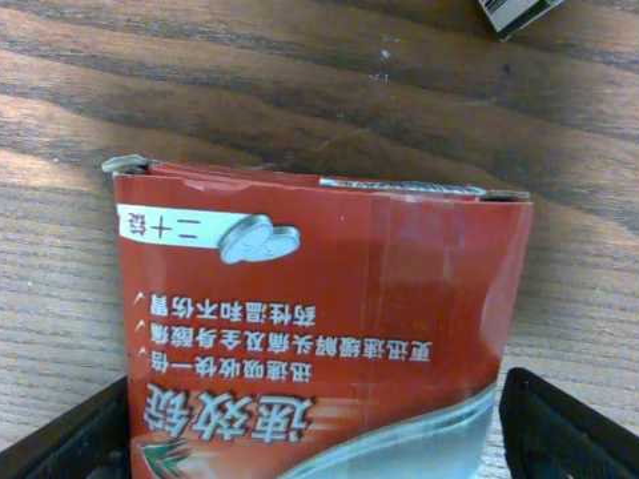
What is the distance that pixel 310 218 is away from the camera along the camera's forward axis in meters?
0.066

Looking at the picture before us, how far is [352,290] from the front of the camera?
69mm

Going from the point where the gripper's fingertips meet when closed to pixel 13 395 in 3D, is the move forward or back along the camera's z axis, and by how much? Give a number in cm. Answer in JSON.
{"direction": "forward", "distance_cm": 2.0}

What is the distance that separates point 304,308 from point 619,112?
8.6 centimetres

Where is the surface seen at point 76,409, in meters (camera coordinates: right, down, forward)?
(-0.041, 0.029, 0.072)

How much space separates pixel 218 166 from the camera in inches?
3.87

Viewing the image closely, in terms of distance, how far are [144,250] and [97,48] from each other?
60mm

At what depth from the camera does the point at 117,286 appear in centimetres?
10.8

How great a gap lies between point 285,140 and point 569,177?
6.7 centimetres

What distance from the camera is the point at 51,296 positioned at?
4.30 inches

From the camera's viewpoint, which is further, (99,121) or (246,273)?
(99,121)

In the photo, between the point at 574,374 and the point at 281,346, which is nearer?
the point at 281,346

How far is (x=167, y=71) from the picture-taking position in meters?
0.098

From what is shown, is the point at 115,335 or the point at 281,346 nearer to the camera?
the point at 281,346

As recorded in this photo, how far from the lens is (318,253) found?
0.220 ft

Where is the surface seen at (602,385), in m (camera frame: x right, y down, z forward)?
(0.073, 0.038, 0.111)

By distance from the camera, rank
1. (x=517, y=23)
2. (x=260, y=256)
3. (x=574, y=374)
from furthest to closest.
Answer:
(x=574, y=374) → (x=517, y=23) → (x=260, y=256)

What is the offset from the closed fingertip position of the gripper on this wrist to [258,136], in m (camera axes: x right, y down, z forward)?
(-0.013, -0.058, 0.005)

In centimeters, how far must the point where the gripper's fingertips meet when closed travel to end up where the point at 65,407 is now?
7.1

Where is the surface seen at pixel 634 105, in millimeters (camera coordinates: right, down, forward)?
(72, -30, 97)

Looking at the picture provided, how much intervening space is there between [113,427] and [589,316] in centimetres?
10.9

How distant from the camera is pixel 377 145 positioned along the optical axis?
0.100m

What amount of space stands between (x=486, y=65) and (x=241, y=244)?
0.230 feet

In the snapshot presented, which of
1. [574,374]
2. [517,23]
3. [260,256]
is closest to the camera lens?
[260,256]

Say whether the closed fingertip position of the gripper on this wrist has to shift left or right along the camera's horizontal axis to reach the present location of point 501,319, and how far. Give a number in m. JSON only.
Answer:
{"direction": "right", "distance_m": 0.032}

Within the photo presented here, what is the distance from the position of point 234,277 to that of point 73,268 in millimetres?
63

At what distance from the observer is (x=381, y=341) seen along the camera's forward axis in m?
0.071
